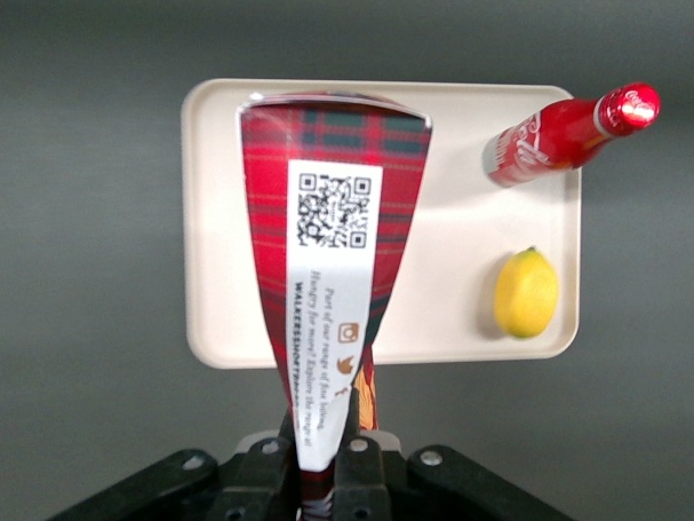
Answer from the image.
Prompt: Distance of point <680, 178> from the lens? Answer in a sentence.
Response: From the look of it, point <680, 178> is 17.5 inches from the camera.

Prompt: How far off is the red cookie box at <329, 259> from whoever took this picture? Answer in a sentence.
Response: In camera coordinates, the red cookie box at <329, 259> has a depth of 4.0 inches.

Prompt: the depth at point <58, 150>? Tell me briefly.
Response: The distance between the lens and point <58, 150> is 15.9 inches.

